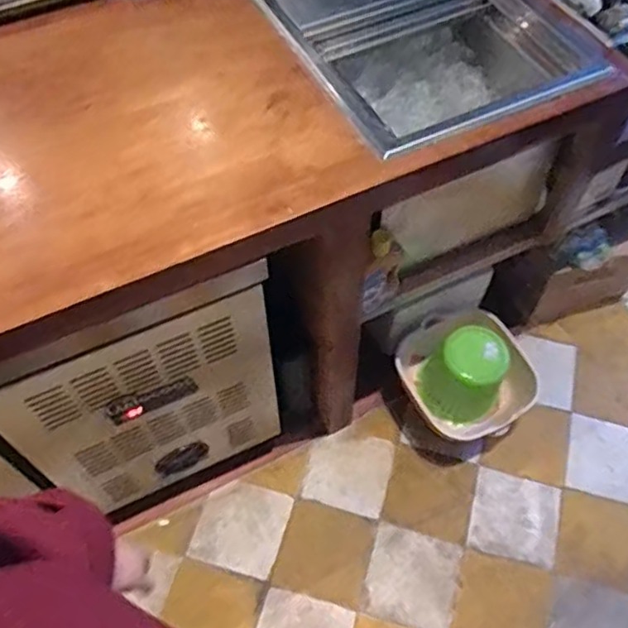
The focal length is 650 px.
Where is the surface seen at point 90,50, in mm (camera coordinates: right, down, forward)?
(-369, -436, 1084)

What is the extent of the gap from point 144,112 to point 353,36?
0.396 m

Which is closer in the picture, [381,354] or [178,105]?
[178,105]

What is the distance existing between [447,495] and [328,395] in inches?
14.40

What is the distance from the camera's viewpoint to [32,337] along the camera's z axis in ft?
2.741

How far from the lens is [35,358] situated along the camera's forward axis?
0.874 m

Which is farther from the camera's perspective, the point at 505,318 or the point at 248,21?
the point at 505,318

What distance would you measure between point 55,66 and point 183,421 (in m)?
0.646

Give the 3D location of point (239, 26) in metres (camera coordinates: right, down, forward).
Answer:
(-0.126, -0.485, 1.107)

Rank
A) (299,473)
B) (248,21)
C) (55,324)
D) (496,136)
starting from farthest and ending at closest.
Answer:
(299,473) > (248,21) > (496,136) > (55,324)

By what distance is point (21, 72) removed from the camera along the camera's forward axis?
1.054 meters

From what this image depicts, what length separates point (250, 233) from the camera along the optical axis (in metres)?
0.883

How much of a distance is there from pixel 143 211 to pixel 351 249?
325mm

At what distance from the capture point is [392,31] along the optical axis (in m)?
1.162

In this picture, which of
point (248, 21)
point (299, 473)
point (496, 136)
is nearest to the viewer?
point (496, 136)

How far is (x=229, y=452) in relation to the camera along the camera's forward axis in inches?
55.34

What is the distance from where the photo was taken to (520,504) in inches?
56.77

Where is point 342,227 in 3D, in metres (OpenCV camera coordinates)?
(0.042, -0.130, 0.977)

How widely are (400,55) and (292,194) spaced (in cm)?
45.8

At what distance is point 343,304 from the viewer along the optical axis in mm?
1139

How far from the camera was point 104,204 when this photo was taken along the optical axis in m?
0.908

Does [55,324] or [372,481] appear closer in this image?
[55,324]

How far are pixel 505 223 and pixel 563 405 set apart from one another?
538mm
